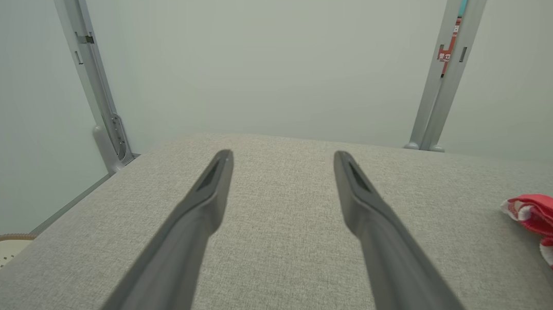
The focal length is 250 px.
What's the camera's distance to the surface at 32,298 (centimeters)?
Depth: 20.8 centimeters.
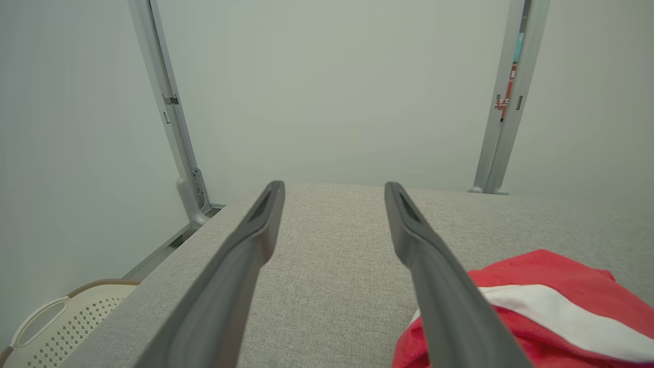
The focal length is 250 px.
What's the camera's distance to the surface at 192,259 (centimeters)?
Depth: 33.5 centimeters.
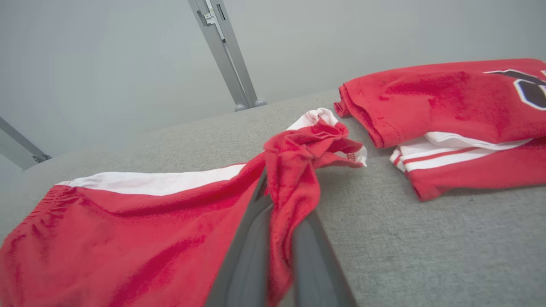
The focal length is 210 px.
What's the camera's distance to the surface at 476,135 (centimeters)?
Depth: 16.3 centimeters.
